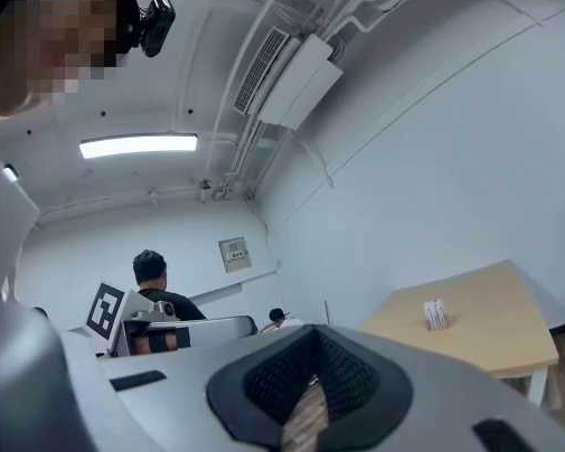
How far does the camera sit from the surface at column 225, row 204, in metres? 3.189
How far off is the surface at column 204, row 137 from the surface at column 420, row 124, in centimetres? 246.2
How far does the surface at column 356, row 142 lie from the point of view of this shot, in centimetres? 151.3
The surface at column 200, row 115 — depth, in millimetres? 1937
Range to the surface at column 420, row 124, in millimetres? 982
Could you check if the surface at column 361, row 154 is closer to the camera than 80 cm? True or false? false
